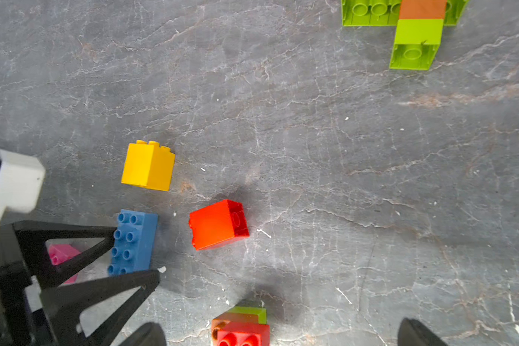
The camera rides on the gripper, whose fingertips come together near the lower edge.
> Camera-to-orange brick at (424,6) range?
19.1 cm
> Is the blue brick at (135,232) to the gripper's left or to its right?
Left
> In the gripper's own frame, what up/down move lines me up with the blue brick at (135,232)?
5.9 cm down
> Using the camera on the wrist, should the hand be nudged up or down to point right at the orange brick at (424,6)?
Up
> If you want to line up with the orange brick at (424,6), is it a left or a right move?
Right
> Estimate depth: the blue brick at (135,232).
25.0 cm
